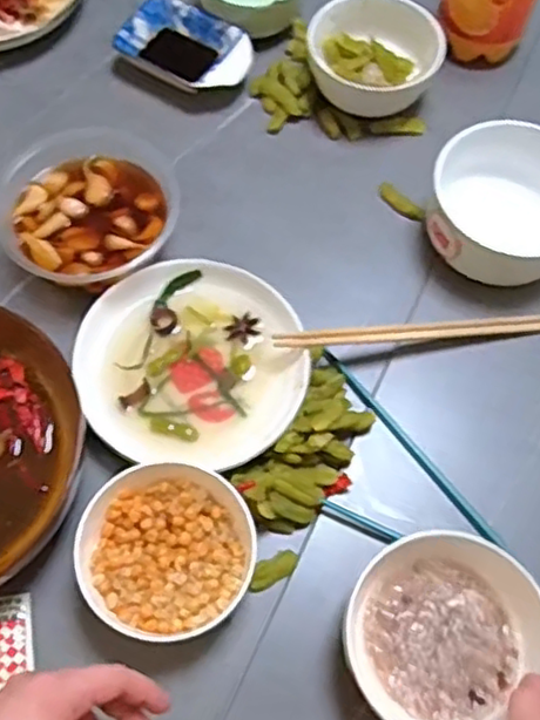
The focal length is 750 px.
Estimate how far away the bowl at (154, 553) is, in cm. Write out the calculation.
Edges: (72, 553), (257, 553)
True size ≈ 12.7 cm
Apparent size = 257 − 72 = 185 px
Distance from the camera = focal length × true size ÷ apparent size = 750 × 12.7 ÷ 185 = 51.5 cm
